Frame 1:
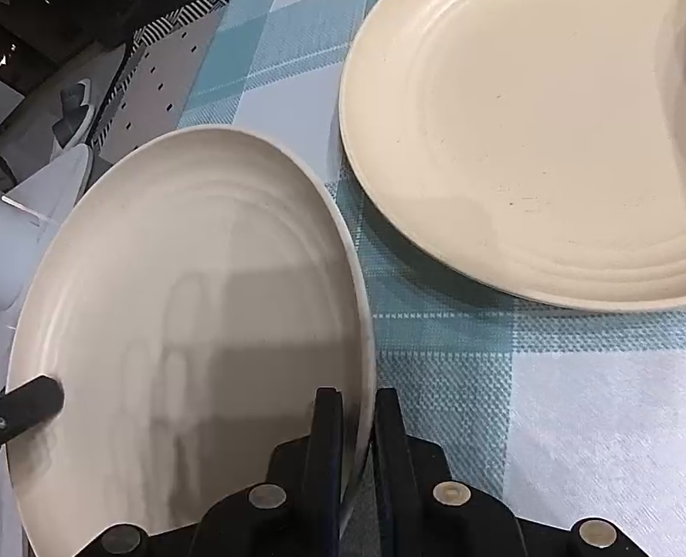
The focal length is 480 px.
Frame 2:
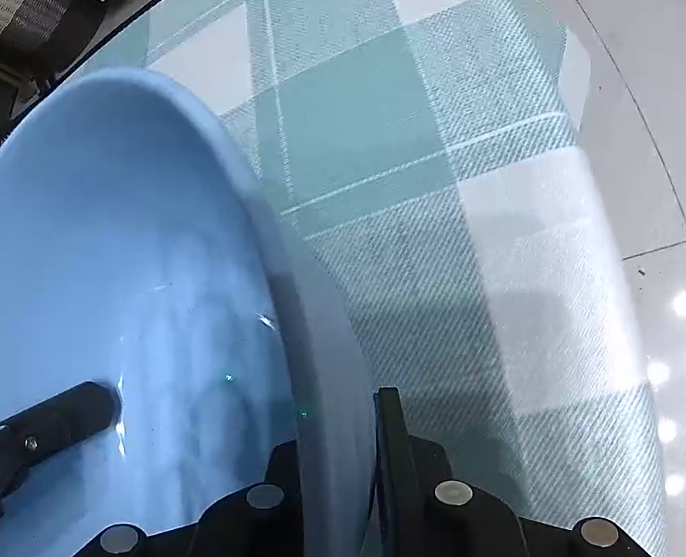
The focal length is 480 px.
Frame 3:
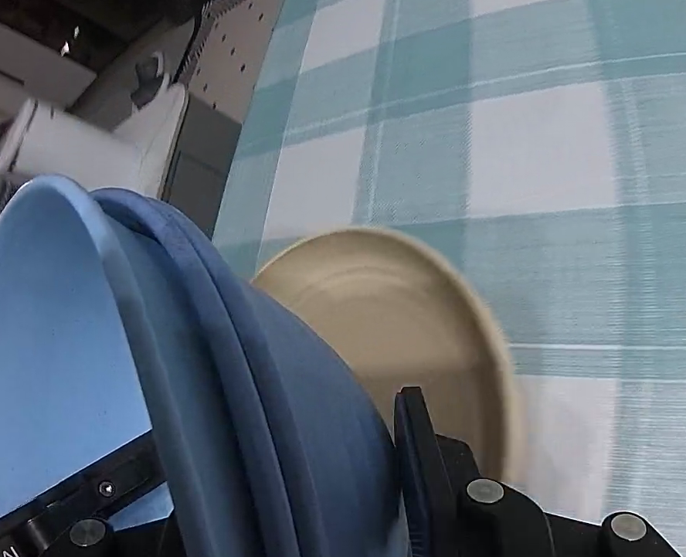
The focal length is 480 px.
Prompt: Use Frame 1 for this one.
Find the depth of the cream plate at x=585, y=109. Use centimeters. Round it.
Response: 15cm

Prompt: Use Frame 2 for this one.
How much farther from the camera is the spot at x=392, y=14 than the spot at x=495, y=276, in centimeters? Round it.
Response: 4cm

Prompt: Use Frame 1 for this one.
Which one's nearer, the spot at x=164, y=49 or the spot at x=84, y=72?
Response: the spot at x=164, y=49

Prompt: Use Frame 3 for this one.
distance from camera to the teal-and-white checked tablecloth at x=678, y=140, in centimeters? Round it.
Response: 17cm

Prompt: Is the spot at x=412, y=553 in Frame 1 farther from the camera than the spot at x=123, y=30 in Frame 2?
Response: no

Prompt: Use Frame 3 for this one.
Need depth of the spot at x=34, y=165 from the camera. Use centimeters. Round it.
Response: 58cm

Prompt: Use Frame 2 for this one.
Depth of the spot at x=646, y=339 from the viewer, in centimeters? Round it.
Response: 48cm

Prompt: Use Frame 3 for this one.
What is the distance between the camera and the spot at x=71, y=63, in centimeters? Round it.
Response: 218cm

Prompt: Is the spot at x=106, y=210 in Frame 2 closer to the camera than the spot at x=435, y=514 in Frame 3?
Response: no

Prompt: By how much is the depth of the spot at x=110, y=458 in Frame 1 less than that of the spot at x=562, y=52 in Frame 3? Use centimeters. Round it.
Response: 4cm

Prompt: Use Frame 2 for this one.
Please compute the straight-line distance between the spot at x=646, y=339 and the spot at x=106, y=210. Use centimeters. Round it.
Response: 56cm

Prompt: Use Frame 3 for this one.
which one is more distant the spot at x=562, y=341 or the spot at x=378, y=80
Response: the spot at x=378, y=80

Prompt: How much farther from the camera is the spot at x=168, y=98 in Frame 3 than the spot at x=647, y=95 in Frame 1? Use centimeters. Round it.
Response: 58cm

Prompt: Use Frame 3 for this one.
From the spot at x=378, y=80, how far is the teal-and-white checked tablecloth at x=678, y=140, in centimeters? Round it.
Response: 19cm

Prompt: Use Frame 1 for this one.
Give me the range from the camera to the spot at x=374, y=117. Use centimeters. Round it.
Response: 17cm

